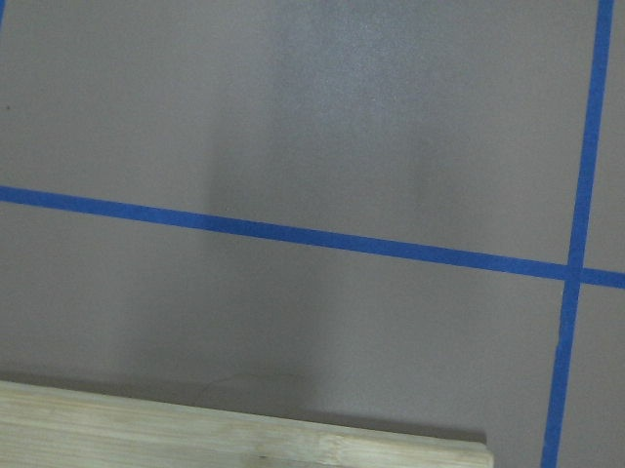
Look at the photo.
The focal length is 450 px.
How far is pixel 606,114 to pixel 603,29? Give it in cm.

Straight line: 5.7cm.

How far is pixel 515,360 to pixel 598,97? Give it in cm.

Straight line: 18.1cm.

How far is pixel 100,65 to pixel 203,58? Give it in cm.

Straight line: 6.9cm.

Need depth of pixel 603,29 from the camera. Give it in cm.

About 29.8cm from the camera.

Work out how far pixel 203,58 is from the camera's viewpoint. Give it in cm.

That's 30.0cm.

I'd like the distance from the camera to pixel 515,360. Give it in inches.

Around 11.4in.

